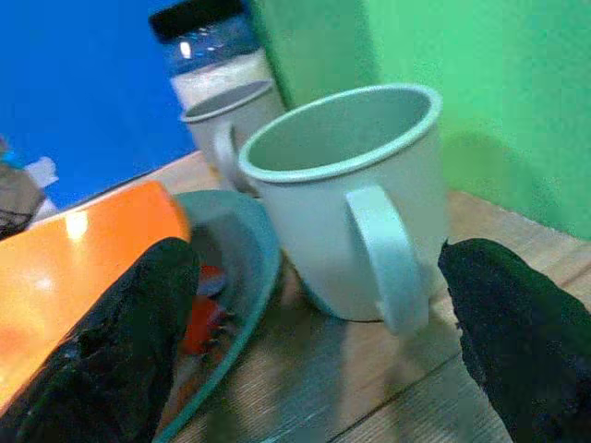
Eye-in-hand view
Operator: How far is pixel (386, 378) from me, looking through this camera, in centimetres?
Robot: Close to 13.9 cm.
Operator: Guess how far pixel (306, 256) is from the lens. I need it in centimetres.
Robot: It's roughly 15.0 cm from the lens.
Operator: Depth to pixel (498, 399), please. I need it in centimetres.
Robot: Close to 7.6 cm.
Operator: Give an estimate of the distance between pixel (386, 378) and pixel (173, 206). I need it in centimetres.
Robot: The distance is about 12.2 cm.
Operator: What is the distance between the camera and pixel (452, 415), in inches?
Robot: About 4.8 in.
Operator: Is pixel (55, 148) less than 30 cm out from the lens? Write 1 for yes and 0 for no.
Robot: 0
